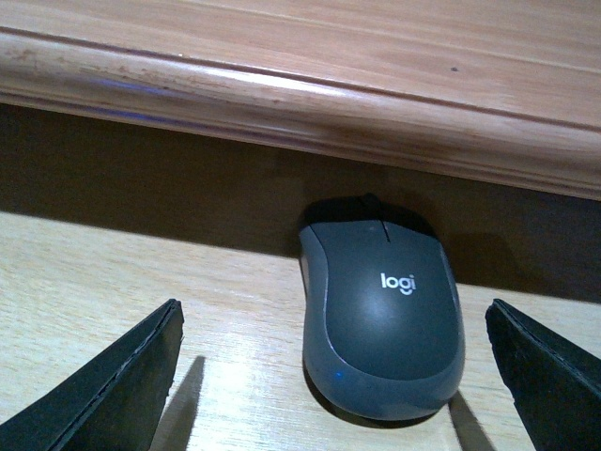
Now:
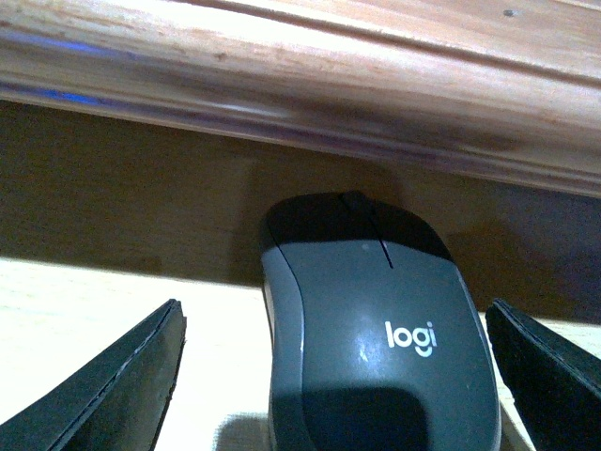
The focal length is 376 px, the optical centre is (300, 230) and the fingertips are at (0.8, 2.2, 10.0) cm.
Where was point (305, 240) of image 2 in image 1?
[329, 221]
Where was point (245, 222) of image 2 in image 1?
[287, 214]
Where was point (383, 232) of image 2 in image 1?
[384, 216]
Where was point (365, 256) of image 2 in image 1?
[370, 236]
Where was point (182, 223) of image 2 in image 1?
[242, 213]
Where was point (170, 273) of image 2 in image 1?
[233, 247]
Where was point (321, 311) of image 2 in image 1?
[339, 264]
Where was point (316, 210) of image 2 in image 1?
[340, 205]
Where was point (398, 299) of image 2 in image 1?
[392, 259]
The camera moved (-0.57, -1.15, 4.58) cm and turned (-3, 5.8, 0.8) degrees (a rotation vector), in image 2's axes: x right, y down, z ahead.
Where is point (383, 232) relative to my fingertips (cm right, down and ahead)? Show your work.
In image 1: (384, 216)
Lens distortion: small
Corrected for the turn = (384, 216) rotated by (3, -5.8, -0.8) degrees = (345, 196)
Parallax in x = 345 - 383 = -38 px
Pixels from centre = 345 - 300 = 45 px
Depth = (focal length * move right - pixels from centre * move ahead) / parallax = (376 * (-0.57) - 45 * 4.58) / (-38) = (-214.32 - 206.1) / (-38) = -420.42 / (-38) = 11.1 cm
Right of the camera = (x - centre x) * depth / focal length = (383 - 300) * 11.1 / 376 = 2.5 cm
Down from the camera = (y - centre y) * depth / focal length = (232 - 230) * 11.1 / 376 = 0.1 cm
From the fingertips = (right, down, depth) - fingertips = (2.5, 0.1, 11.1) - (0.8, 2.2, 10.0) = (1.7, -2.1, 1.1) cm
Between the fingers? no
